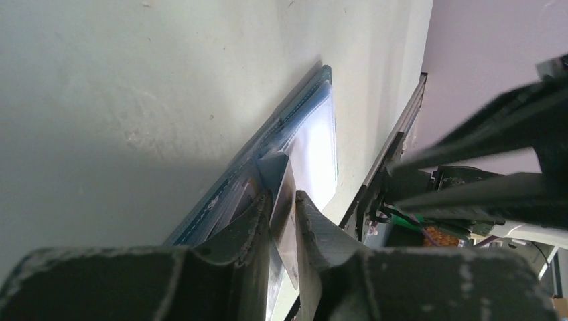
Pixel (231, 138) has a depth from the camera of 12 cm.
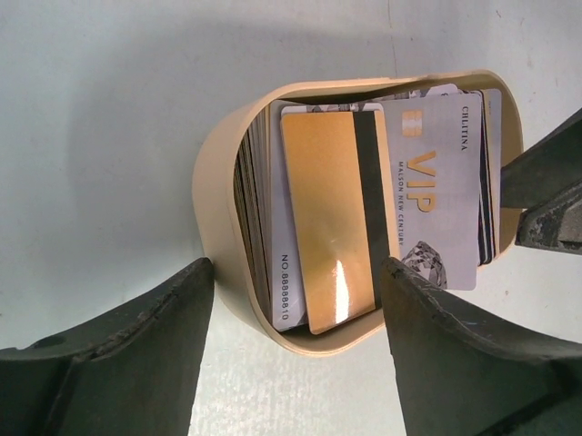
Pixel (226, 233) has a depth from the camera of 13 cm.
